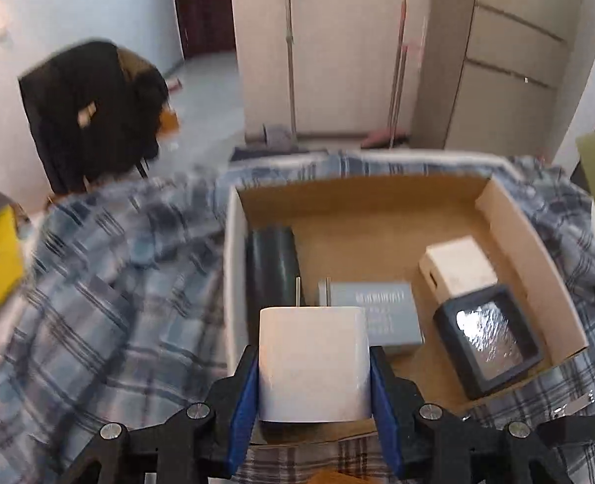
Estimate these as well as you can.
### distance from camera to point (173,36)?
3009 mm

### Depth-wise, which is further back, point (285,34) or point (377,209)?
point (285,34)

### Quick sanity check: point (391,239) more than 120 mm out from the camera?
yes

